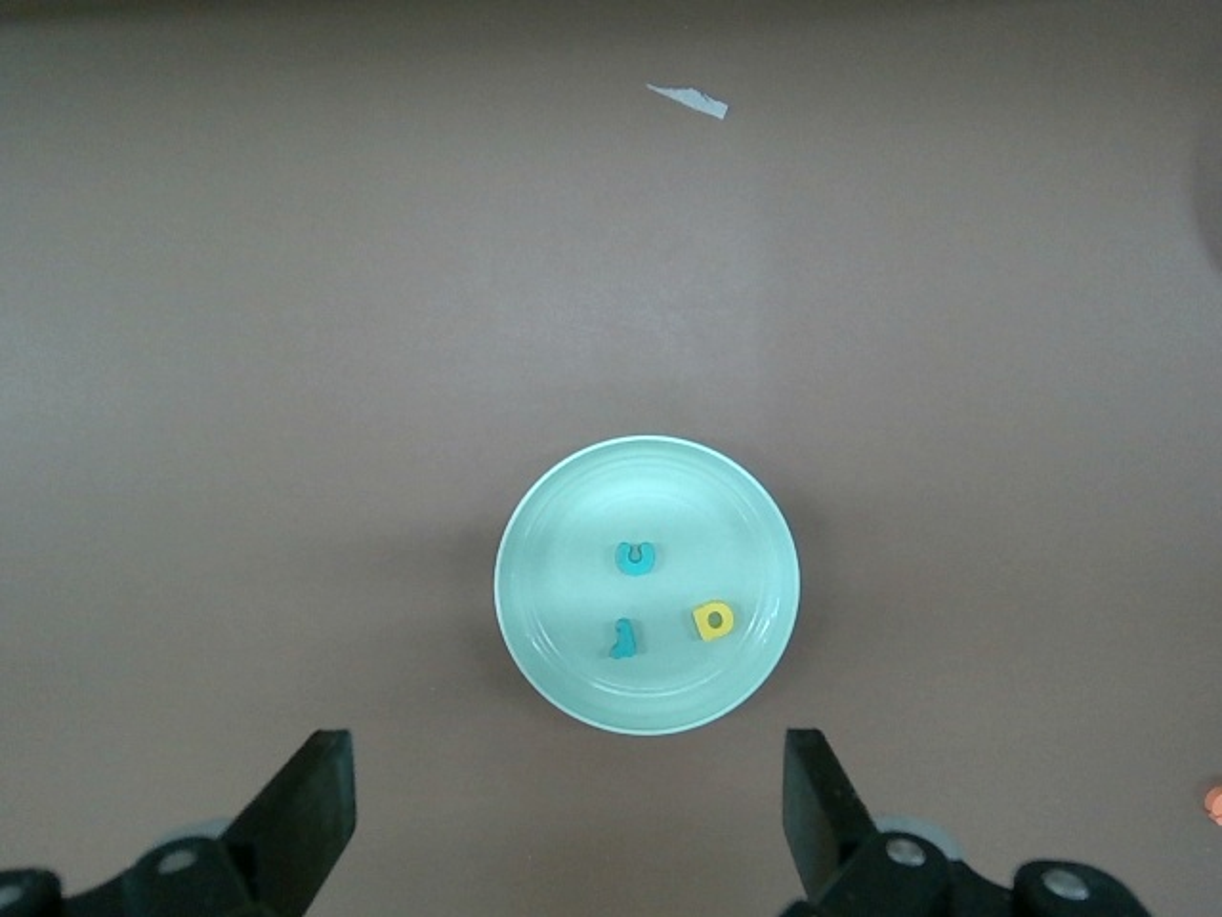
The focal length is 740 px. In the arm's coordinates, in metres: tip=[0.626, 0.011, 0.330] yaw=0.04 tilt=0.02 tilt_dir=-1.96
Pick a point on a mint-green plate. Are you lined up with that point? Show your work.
Mint-green plate: at (663, 491)
Going straight down, the gripper lands at: (607, 506)
Offset right in the picture ≈ 0.038 m
Offset up in the picture ≈ 0.009 m
Picture right, in the arm's axes = (cos(yaw), sin(yaw)) = (cos(0.04), sin(0.04)) = (0.999, 0.040)
Picture up, in the arm's axes = (-sin(yaw), cos(yaw)) = (-0.040, 0.999)
Move = offset right × picture right + offset up × picture up = 0.038 × (0.999, 0.040) + 0.009 × (-0.040, 0.999) = (0.038, 0.011) m
New position = tip + move = (0.626, 0.011) + (0.038, 0.011) = (0.664, 0.022) m
Distance to move = √(0.038² + 0.011²) = 0.040 m
Lined up (within 0.02 m)? 0.040 ≥ 0.02, so no
